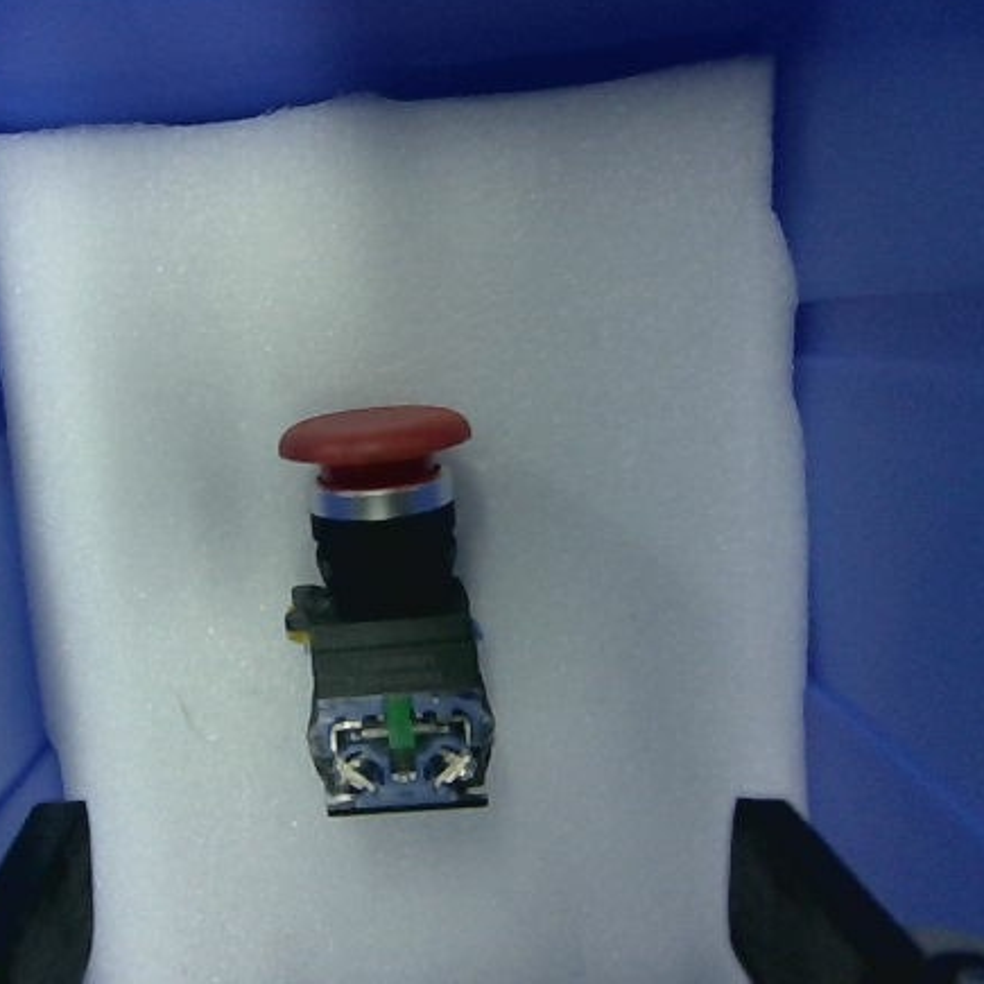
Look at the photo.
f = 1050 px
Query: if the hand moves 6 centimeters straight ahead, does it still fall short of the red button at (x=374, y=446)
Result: No
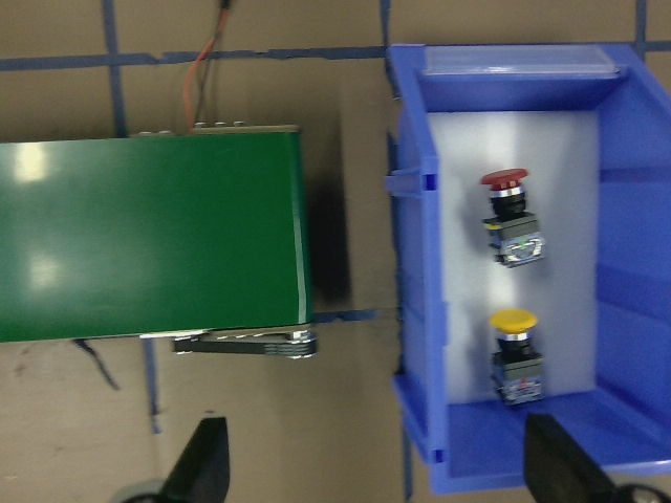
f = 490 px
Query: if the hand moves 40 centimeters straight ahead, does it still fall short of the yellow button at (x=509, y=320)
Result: No
